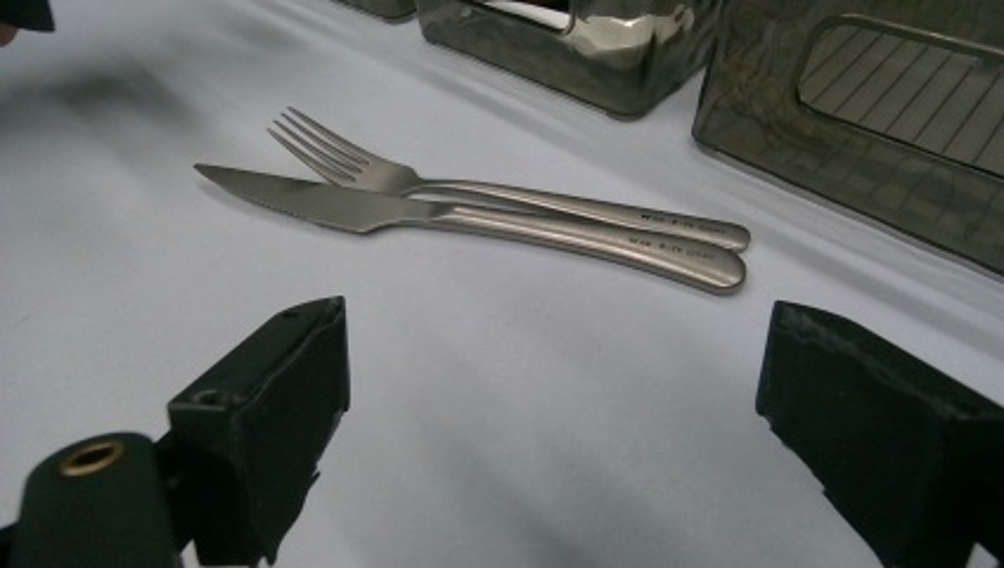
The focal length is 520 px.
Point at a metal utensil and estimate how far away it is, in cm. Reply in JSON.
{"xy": [687, 261], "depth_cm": 17.2}
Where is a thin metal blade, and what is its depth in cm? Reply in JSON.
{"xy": [339, 207], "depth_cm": 20.7}
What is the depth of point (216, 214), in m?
0.219
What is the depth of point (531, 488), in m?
0.136
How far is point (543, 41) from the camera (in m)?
0.231
